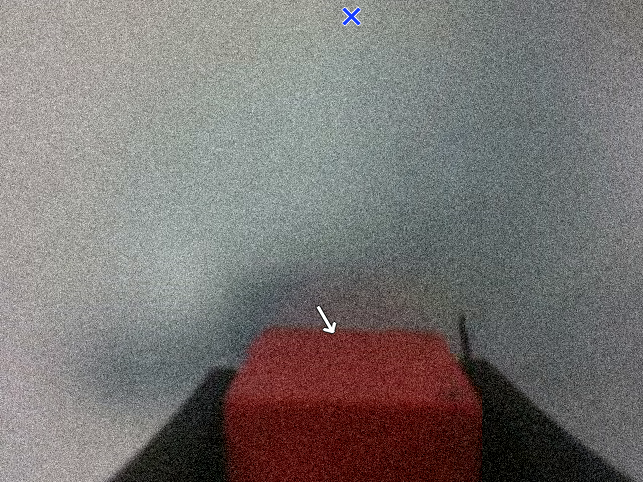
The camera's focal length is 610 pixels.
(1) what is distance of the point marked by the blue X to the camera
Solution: roughly 12.6 cm
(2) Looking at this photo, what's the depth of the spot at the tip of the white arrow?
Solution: roughly 13.1 cm
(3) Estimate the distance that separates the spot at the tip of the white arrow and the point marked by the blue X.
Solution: roughly 6.6 cm
